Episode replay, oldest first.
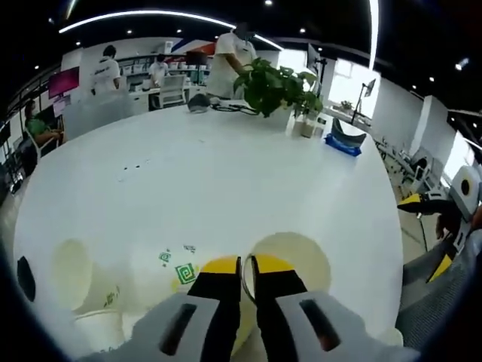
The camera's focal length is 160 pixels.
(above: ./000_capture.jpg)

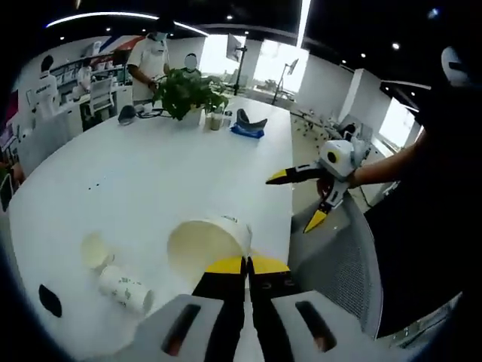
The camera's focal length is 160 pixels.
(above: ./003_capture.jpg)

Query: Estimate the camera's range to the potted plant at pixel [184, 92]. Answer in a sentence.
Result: Seen from the camera, the potted plant at pixel [184, 92] lies at a depth of 59.3 cm.
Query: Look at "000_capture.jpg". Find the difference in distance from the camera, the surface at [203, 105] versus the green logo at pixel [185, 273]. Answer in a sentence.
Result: The distance from the camera to the surface at [203, 105] exceeds that to the green logo at pixel [185, 273] by 62.9 cm.
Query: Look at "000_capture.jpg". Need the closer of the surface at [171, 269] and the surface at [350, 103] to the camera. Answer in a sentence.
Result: Between the surface at [171, 269] and the surface at [350, 103], the one that comes first in depth is the surface at [171, 269].
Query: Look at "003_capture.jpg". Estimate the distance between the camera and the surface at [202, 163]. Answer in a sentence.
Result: The estimated depth of the surface at [202, 163] from the camera is 54.8 cm.
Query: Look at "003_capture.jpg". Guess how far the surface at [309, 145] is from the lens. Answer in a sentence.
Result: The photo places the surface at [309, 145] at a depth of 317.1 cm.
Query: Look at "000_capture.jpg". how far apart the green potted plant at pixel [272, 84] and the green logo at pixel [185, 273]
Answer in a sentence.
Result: A string stretched from the green potted plant at pixel [272, 84] to the green logo at pixel [185, 273] would measure 58.7 cm.
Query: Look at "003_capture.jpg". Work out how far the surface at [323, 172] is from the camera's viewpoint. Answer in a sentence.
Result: The surface at [323, 172] has a depth from the camera of 31.7 cm.
